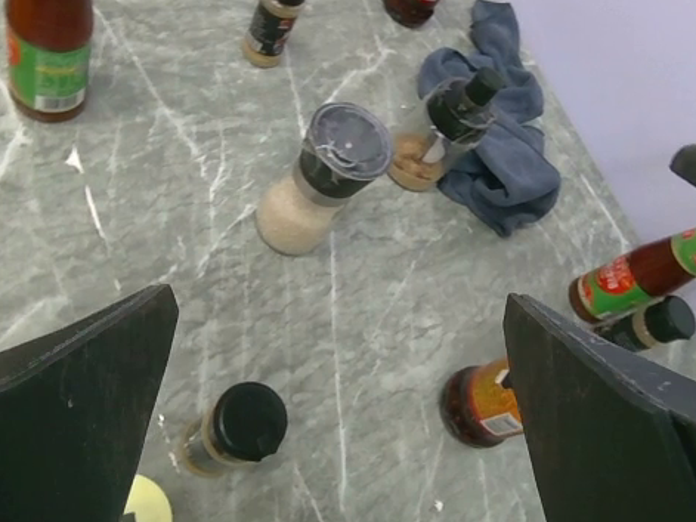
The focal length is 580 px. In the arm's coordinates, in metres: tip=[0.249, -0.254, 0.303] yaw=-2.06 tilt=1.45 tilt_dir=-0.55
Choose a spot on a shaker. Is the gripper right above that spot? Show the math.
Shaker: pixel (441, 132)
Going straight down, the gripper lands at: (145, 470)
Offset right in the picture ≈ 0.176 m
Offset up in the picture ≈ 0.280 m
Picture right, in the arm's axes = (cos(yaw), sin(yaw)) = (cos(-2.06), sin(-2.06)) = (-0.470, -0.883)
Picture up, in the arm's axes = (-sin(yaw), cos(yaw)) = (0.883, -0.470)
Move = offset right × picture right + offset up × picture up = 0.176 × (-0.470, -0.883) + 0.280 × (0.883, -0.470) = (0.165, -0.287) m
Goal = tip + move = (0.249, -0.254) + (0.165, -0.287) = (0.414, -0.541) m
Length of the move = √(0.165² + (-0.287)²) = 0.331 m
Lined up (within 0.02 m)? 0.331 ≥ 0.02, so no
